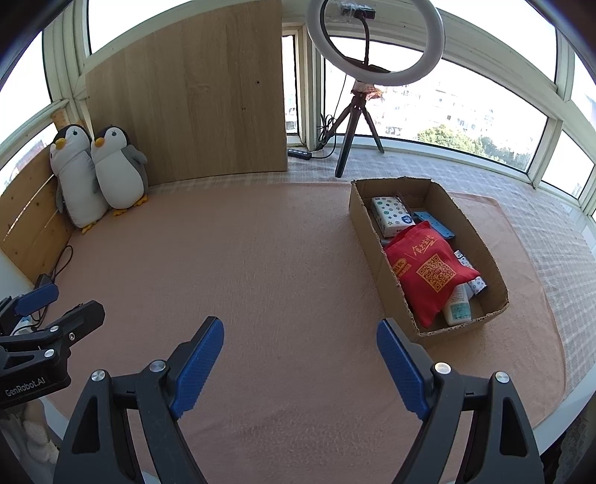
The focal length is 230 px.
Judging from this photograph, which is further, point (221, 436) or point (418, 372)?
point (221, 436)

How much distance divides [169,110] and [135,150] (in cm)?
12.4

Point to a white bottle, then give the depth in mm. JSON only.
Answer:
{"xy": [459, 306], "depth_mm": 231}

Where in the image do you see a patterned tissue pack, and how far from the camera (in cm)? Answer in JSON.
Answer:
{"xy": [391, 216], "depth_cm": 33.0}

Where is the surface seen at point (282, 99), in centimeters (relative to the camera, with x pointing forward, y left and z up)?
(37.8, 3.2, 31.5)

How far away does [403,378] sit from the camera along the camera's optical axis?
0.247 feet

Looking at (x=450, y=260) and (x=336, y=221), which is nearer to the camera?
(x=450, y=260)

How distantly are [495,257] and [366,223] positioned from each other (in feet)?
0.94

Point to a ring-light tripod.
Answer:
(354, 123)

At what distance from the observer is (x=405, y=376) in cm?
7.5

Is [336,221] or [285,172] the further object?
[285,172]

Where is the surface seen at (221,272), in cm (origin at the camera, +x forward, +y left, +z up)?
(32.5, 11.4, -2.1)

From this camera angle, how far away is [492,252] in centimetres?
32.5

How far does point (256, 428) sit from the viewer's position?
7.69 inches

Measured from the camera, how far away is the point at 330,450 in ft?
0.58

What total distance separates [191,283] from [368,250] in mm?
261

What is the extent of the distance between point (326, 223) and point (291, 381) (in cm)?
24.9

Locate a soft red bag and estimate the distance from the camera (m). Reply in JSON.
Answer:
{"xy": [428, 272], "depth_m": 0.227}

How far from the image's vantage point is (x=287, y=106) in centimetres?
50.7

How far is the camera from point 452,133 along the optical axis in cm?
50.9

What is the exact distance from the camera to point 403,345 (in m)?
0.08

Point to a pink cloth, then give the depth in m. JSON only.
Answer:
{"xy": [261, 298], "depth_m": 0.297}

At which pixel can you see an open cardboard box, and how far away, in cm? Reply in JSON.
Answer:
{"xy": [376, 261], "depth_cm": 28.1}
